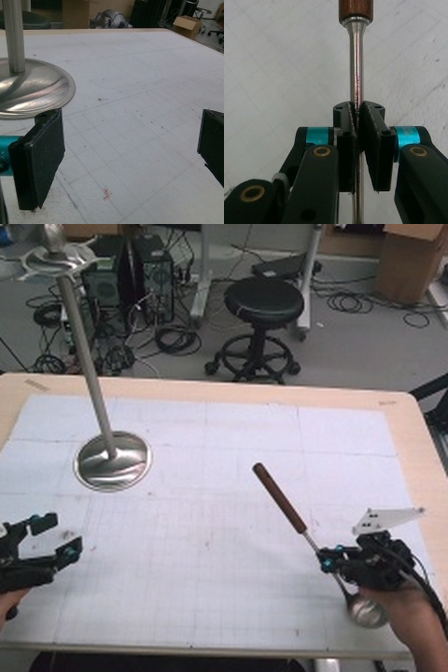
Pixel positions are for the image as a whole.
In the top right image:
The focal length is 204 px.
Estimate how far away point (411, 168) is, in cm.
6.1
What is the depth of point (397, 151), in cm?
7.5
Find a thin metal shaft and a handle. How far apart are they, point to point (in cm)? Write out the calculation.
Thin metal shaft: pixel (355, 61), depth ≈ 9.2 cm
Handle: pixel (355, 10), depth ≈ 8.7 cm
Difference across the image ≈ 2.1 cm
Depth difference = 9.2 − 8.7 = 0.5 cm
Total distance = √(difference across the image² + depth difference²) = √(2.1² + 0.5²) = 2.2 cm
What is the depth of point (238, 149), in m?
0.158
